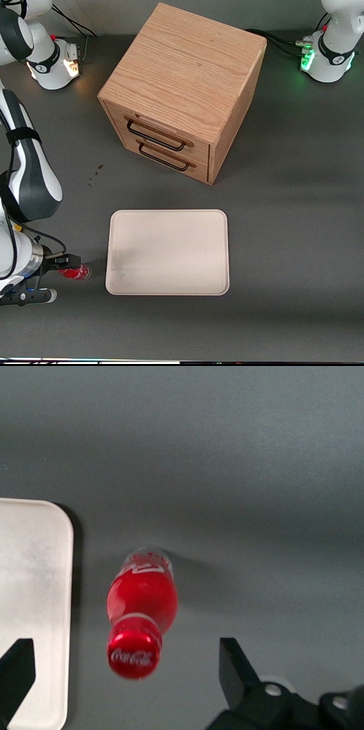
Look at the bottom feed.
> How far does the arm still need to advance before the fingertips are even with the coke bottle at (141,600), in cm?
Still 4cm.
